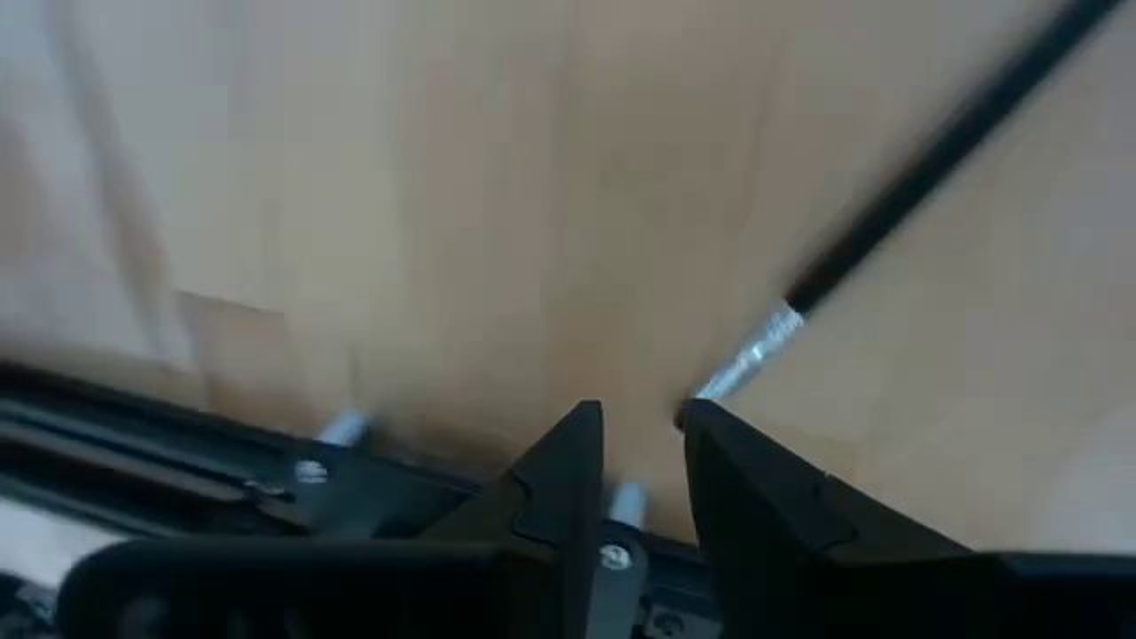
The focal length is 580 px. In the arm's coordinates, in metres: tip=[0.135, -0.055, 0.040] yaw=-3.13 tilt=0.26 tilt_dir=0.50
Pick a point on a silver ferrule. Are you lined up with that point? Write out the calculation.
Silver ferrule: pixel (735, 373)
Spot straight below the gripper: (657, 305)
Offset right in the image ≈ 0.023 m
Offset up in the image ≈ -0.019 m
Image right, in the arm's axes = (cos(yaw), sin(yaw)) = (cos(-3.13), sin(-3.13)) = (-1.000, -0.012)
Image up, in the arm's axes = (-sin(yaw), cos(yaw)) = (0.012, -1.000)
Move = offset right · image right + offset up · image up = 0.023 · (-1.000, -0.012) + (-0.019) · (0.012, -1.000) = (-0.023, 0.019) m
Goal = tip + move = (0.135, -0.055) + (-0.023, 0.019) = (0.112, -0.036) m
Length of the move = √((-0.023)² + 0.019²) = 0.030 m
Lined up (within 0.02 m)? 0.030 ≥ 0.02, so no
